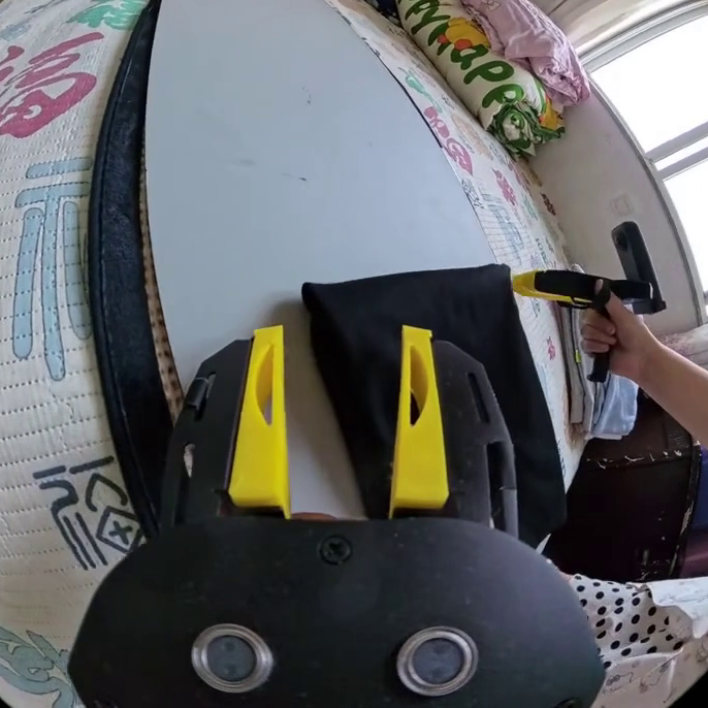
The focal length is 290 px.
How far does the camera sit from the spot at (544, 332)?
1. 66.4 centimeters
2. 302.6 centimeters
3. 141.7 centimeters
Answer:
1. 66.4 centimeters
Estimate depth: the spot at (97, 432).
1. 29.4 centimeters
2. 14.8 centimeters
3. 7.5 centimeters
Answer:
2. 14.8 centimeters
What is the depth value of the spot at (447, 97)?
1. 82.1 centimeters
2. 43.3 centimeters
3. 155.6 centimeters
Answer:
1. 82.1 centimeters
Quick one: depth of the spot at (335, 235)?
1. 6.4 centimeters
2. 29.3 centimeters
3. 13.6 centimeters
4. 3.0 centimeters
Answer:
2. 29.3 centimeters
